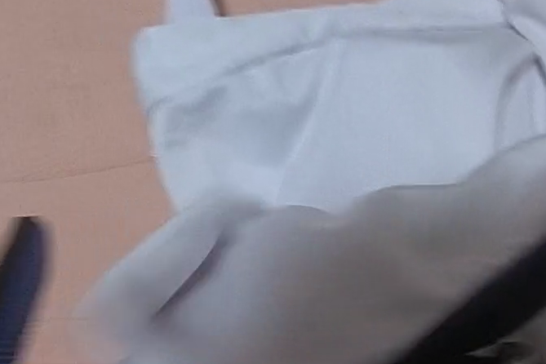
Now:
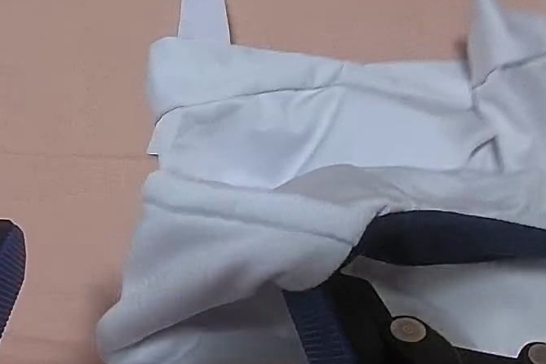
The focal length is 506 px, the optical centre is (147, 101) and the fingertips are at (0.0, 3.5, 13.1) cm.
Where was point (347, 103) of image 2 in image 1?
[349, 55]
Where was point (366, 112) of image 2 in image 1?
[373, 60]
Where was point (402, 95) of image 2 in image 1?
[413, 30]
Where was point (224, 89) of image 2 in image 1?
[209, 70]
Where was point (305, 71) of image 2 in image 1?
[296, 29]
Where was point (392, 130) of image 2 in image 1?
[406, 75]
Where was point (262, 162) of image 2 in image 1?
[264, 143]
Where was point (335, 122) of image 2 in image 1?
[339, 81]
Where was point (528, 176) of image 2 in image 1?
out of view
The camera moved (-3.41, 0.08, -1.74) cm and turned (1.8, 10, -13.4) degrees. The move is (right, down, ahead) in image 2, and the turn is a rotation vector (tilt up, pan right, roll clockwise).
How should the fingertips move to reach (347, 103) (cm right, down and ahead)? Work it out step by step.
Match in image 1: (349, 55)
Lens distortion: large, but it mostly cancels out here
Corrected for the turn = (349, 55) rotated by (-1.8, -10, 13.4) degrees = (256, 108)
Shift in x = 256 − 347 = -91 px
Pixels from centre = 256 − 147 = 109 px
Depth = (focal length × move right − pixels from centre × move ahead) / shift = (506 × (-3.41) − 109 × (-1.74)) / (-91) = (-1725.46 − (-189.66)) / (-91) = -1535.8 / (-91) = 16.9 cm
Right of the camera ≈ 7.1 cm
Down from the camera ≈ 0.1 cm
From the fingertips = (right, down, depth) − fingertips = (7.1, 0.1, 16.9) − (0.0, 3.5, 13.1) = (7.1, -3.4, 3.8) cm
Between the fingers? no
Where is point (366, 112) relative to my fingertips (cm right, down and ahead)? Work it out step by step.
Match in image 1: (373, 60)
Lens distortion: large, but it mostly cancels out here
Corrected for the turn = (373, 60) rotated by (-1.8, -10, 13.4) degrees = (276, 118)
Shift in x = 276 − 366 = -90 px
Pixels from centre = 276 − 147 = 129 px
Depth = (focal length × move right − pixels from centre × move ahead) / shift = (506 × (-3.41) − 129 × (-1.74)) / (-90) = (-1725.46 − (-224.46)) / (-90) = -1501 / (-90) = 16.7 cm
Right of the camera ≈ 7.8 cm
Down from the camera ≈ 0.4 cm
From the fingertips = (right, down, depth) − fingertips = (7.8, 0.4, 16.7) − (0.0, 3.5, 13.1) = (7.8, -3.1, 3.6) cm
Between the fingers? no
